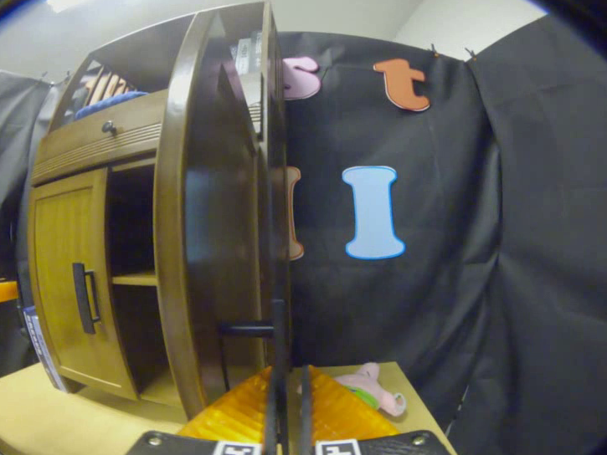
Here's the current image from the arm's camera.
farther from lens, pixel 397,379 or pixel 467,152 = Pixel 467,152.
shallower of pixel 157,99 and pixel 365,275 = Pixel 157,99.
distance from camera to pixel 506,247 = 0.674 m.
